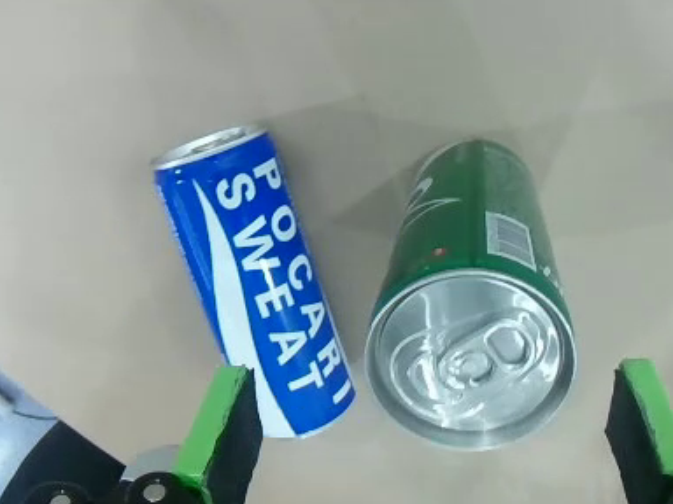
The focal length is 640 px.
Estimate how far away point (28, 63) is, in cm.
27.5
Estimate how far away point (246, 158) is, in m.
0.241
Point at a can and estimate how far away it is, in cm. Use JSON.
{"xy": [223, 189], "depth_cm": 23.5}
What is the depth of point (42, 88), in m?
0.278
